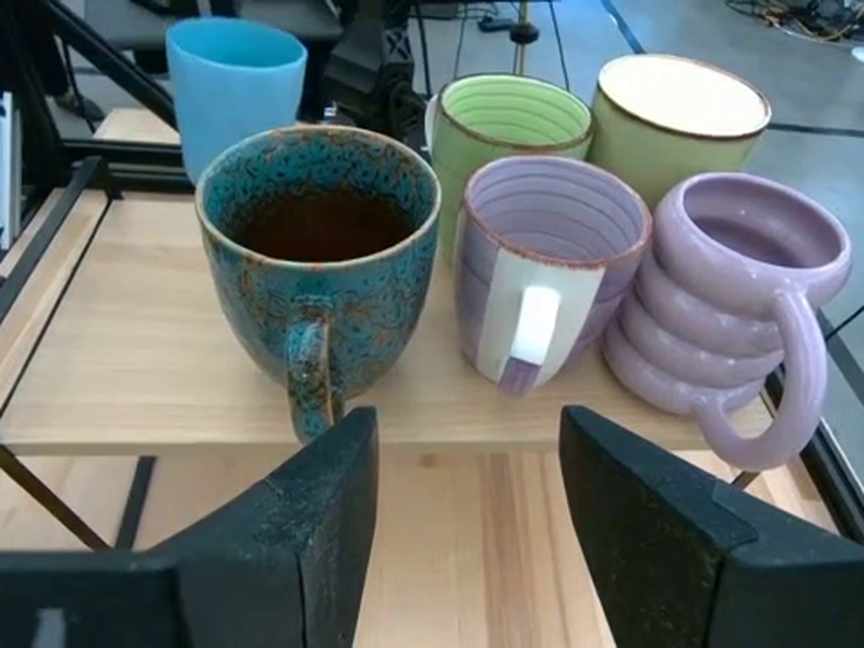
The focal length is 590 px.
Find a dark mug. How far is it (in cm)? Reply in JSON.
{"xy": [319, 195], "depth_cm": 27.7}
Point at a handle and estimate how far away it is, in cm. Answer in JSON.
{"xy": [758, 452], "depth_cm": 25.3}
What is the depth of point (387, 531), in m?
0.409
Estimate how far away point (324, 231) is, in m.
0.284
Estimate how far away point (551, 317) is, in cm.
24.1
